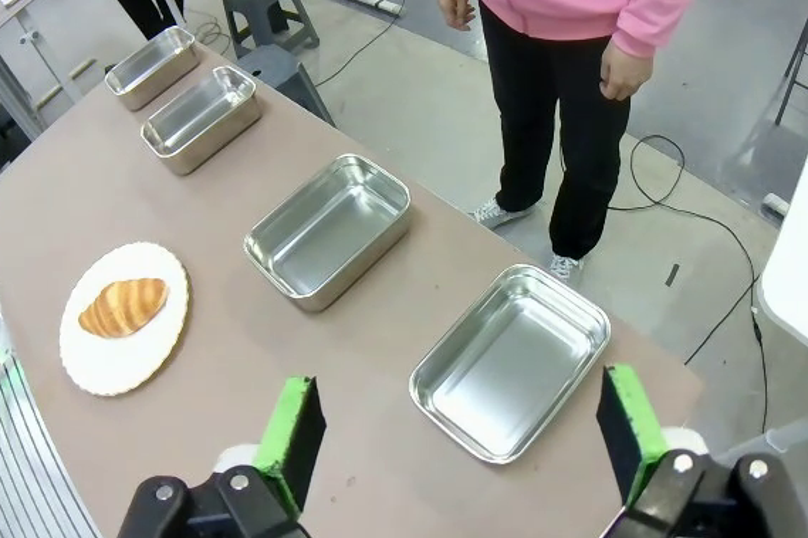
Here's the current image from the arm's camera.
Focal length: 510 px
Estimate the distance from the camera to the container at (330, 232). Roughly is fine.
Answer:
Maybe 63cm.
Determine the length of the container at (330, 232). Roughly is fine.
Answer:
Looks like 19cm.
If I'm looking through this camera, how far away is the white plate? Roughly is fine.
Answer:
55cm.
